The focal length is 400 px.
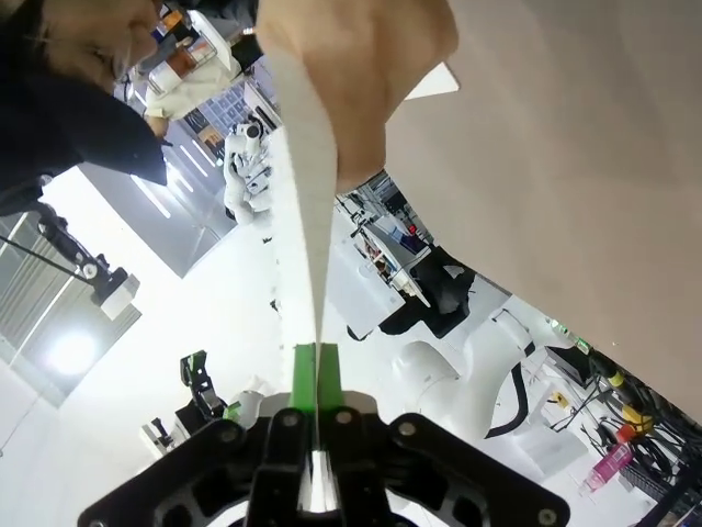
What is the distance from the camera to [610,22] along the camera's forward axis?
0.431 ft

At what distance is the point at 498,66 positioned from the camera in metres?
0.239

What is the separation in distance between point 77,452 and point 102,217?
2457 mm

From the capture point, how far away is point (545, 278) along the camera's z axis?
1.438 ft

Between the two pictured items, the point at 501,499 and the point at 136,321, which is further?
the point at 136,321

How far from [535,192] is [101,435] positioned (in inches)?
167.60

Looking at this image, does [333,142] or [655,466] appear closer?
[333,142]

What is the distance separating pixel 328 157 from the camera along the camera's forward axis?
0.404ft

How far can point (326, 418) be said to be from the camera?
105mm

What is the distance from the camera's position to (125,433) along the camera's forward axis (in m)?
3.174

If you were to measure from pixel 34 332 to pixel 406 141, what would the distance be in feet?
15.125

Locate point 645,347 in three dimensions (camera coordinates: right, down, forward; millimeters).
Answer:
(284, 72, 306)

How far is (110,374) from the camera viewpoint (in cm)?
333.1

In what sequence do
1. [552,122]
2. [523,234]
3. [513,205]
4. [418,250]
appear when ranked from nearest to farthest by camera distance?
[552,122] < [513,205] < [523,234] < [418,250]

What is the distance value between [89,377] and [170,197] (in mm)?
2125

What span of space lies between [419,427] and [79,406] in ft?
14.757

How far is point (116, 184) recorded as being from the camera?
3.427m

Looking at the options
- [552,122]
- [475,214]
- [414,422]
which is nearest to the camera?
[414,422]

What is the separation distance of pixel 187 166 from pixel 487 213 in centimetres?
420.9

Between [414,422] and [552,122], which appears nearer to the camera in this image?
[414,422]

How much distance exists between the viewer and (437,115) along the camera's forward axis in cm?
38.7

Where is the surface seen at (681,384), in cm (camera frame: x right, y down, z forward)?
(31.3, 10.6, 27.2)

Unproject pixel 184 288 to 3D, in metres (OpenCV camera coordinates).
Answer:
(-1.471, 0.139, 3.315)
